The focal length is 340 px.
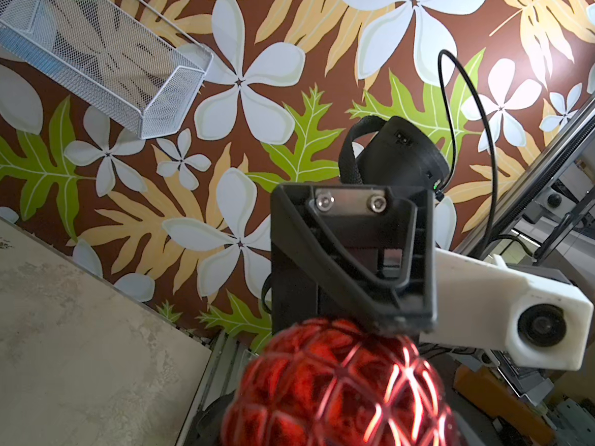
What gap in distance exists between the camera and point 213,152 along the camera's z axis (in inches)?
25.52

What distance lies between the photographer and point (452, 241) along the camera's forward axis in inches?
26.13

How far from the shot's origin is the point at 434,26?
0.568 metres

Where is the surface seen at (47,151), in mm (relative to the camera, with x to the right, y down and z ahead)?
(-437, -116, 670)

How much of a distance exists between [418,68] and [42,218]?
2.424 ft

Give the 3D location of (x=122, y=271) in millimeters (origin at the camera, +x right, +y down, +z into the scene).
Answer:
(-345, 92, 728)

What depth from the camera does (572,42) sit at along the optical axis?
563 mm

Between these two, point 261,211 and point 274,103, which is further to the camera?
point 261,211

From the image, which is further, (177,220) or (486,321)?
(177,220)

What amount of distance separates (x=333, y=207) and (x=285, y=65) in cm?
52.5

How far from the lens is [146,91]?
2.062 feet

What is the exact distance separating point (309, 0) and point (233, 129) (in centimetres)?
23.4

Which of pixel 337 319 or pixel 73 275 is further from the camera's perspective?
pixel 73 275

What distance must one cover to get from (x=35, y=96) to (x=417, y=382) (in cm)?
77.4

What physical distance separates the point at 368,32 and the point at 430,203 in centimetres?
53.9

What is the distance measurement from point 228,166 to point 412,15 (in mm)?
400

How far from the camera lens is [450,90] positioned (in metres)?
0.592

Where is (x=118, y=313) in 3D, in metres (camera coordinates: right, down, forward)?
(-0.305, 0.149, 0.626)

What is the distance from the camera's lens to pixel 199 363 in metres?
0.645

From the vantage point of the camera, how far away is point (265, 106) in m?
0.619

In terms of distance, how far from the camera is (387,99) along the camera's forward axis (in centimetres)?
60.1

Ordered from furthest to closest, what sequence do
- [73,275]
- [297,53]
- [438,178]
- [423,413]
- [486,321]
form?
[73,275] → [297,53] → [438,178] → [486,321] → [423,413]

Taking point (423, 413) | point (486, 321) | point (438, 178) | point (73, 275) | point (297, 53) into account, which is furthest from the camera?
point (73, 275)
